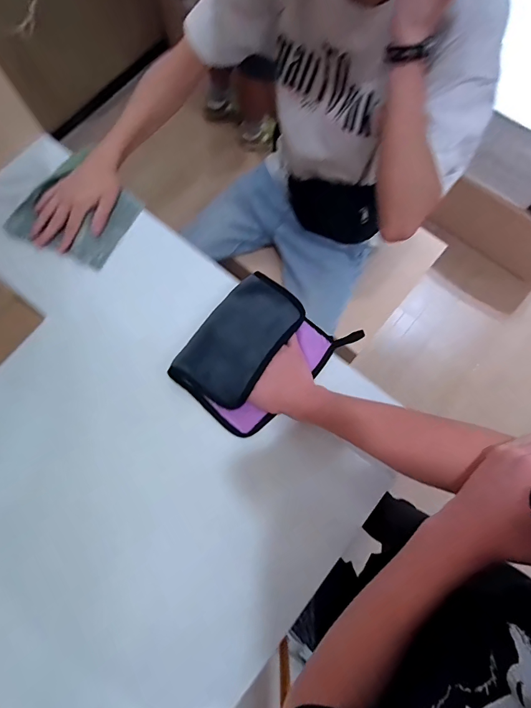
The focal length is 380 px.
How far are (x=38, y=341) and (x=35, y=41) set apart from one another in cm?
138.0

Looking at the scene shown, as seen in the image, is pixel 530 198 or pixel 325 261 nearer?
pixel 325 261

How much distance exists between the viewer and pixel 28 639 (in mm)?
443

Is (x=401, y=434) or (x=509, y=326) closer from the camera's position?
(x=401, y=434)

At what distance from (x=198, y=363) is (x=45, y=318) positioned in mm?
241

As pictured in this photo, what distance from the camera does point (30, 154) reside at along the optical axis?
62.1cm

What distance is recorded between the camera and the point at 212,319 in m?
0.537

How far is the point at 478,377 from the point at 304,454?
1159 mm

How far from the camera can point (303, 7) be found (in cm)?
55.7

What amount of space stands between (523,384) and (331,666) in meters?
1.411

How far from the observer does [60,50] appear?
4.558ft

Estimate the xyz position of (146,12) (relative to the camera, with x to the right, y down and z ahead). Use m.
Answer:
(-0.466, -1.343, 1.510)

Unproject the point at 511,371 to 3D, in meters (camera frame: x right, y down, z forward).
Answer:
(0.904, 0.063, 1.414)

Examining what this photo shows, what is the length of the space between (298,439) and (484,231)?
126.2 cm

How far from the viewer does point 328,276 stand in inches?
35.72

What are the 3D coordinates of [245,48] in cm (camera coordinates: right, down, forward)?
(-3.2, -49.6, 62.4)

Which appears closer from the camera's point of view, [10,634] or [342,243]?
[10,634]

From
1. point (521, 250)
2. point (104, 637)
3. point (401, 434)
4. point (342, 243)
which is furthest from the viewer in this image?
point (521, 250)

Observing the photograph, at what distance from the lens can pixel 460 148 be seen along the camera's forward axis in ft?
1.815

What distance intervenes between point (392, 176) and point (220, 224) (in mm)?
575

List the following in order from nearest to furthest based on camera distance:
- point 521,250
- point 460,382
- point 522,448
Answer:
1. point 522,448
2. point 521,250
3. point 460,382

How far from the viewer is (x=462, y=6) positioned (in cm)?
48.6

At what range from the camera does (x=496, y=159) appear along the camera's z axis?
1.166m
